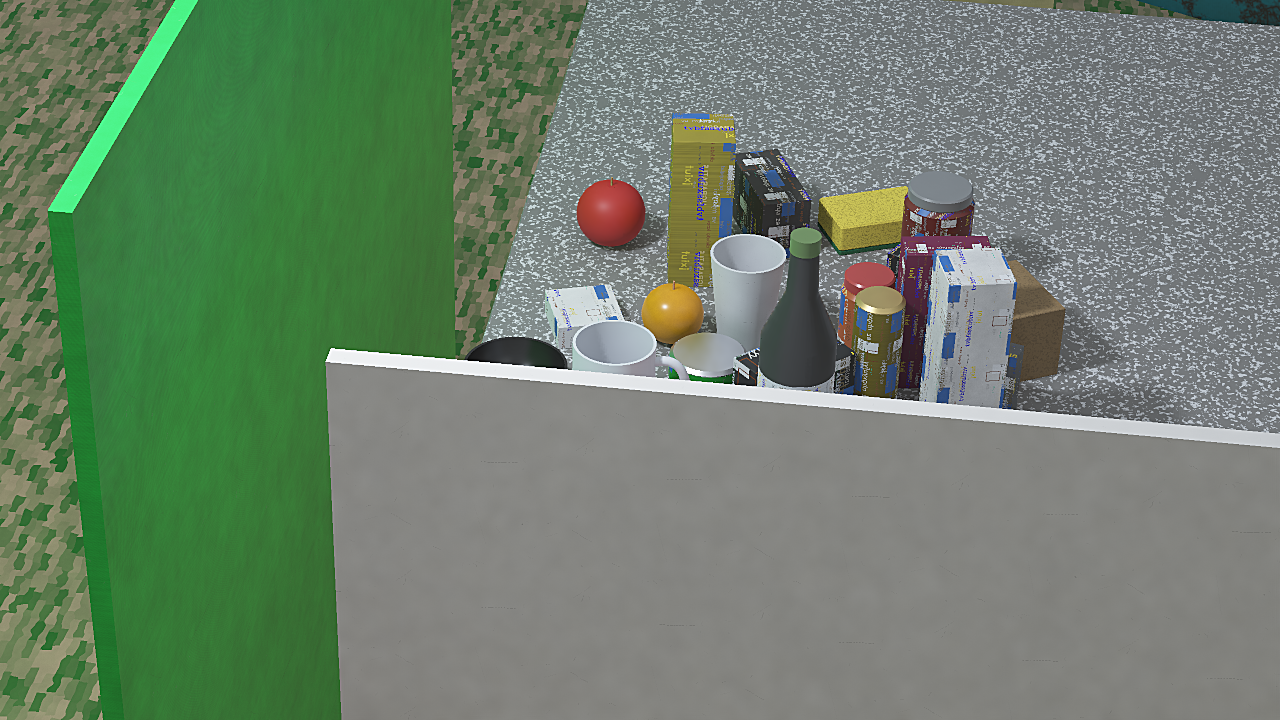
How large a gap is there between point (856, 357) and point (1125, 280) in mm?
445

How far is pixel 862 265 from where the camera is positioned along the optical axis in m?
2.924

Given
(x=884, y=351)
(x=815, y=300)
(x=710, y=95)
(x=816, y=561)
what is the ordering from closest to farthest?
(x=816, y=561) → (x=815, y=300) → (x=884, y=351) → (x=710, y=95)

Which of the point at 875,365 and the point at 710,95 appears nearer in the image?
the point at 875,365

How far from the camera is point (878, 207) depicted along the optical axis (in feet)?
10.343

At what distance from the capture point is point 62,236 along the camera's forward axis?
7.008ft

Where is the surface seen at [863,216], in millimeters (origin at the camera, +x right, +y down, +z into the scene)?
(261, -168, 3134)

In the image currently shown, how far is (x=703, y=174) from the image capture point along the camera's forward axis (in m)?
2.984

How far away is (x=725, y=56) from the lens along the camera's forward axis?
139.81 inches

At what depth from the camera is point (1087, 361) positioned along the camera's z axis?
9.709 ft

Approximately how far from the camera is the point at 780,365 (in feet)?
8.606

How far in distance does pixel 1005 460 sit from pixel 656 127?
132.1cm

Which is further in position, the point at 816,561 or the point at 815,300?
the point at 815,300

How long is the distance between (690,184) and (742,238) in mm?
92

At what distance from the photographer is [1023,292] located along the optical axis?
2.913 metres

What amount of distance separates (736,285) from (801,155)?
47.6 centimetres

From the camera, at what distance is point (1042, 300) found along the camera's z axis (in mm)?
2901

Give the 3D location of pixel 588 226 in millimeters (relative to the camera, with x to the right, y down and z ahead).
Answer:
(-60, -154, 3102)

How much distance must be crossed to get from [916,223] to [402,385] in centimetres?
98.4

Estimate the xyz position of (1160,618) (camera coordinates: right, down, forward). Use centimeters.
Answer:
(42.9, 21.3, 221.2)

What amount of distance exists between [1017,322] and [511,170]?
2.137 m

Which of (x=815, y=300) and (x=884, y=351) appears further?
(x=884, y=351)

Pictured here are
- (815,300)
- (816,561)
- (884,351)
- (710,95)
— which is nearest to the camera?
(816,561)
